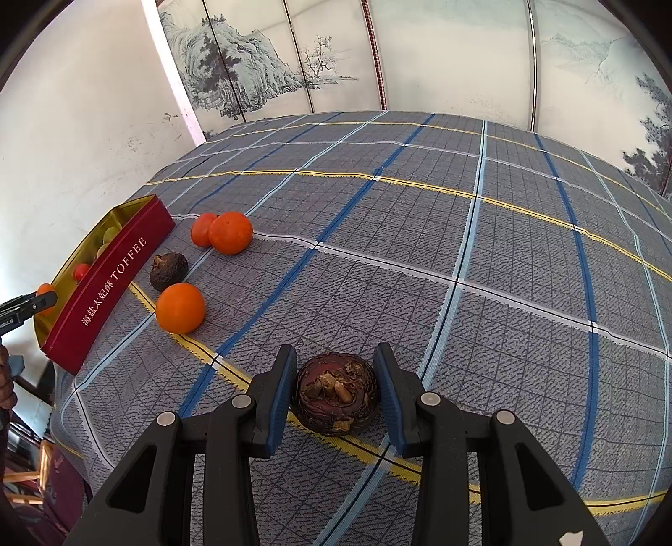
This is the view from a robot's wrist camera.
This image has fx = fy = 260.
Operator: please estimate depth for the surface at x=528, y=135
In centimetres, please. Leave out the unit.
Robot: 30.7
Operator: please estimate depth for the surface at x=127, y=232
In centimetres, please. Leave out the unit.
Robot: 21.5
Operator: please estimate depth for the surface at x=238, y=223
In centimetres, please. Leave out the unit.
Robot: 19.7
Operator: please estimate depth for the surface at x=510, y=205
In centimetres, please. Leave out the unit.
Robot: 18.8
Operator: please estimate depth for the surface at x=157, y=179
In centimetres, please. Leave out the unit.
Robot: 50.4
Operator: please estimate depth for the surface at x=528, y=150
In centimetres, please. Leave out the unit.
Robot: 26.2
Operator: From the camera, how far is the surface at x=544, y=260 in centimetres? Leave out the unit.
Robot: 14.3
